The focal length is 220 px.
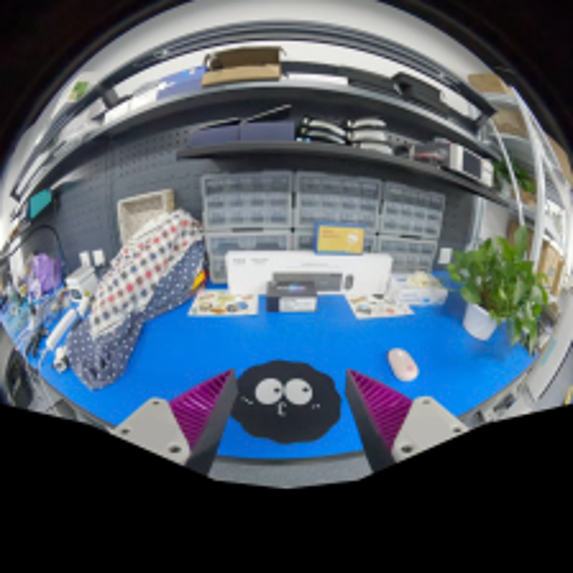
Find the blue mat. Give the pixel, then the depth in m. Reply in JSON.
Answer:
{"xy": [154, 379], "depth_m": 0.400}

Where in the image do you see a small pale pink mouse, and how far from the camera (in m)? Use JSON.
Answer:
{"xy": [402, 364], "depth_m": 0.417}

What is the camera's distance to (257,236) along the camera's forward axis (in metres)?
0.71

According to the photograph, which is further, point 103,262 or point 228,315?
point 103,262

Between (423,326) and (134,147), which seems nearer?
(423,326)

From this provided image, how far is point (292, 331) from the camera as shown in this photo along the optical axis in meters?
0.58

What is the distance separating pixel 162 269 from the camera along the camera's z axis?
24.00 inches

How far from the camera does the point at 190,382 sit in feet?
1.35

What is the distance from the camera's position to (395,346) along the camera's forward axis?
20.25 inches

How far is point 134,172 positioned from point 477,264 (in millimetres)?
1333

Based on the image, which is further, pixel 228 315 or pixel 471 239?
pixel 471 239

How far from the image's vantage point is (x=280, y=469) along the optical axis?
84.7 cm

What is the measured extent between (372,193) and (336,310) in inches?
15.59

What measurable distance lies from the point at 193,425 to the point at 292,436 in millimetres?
303

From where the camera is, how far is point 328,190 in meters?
0.64

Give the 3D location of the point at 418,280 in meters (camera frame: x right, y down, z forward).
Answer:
(0.441, -0.019, 0.662)

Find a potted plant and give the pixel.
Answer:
[502,282]

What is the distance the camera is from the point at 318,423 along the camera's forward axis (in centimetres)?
33.7

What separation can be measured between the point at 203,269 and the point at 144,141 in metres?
0.66

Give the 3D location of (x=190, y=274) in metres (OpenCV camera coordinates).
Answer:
(-0.309, -0.035, 0.672)
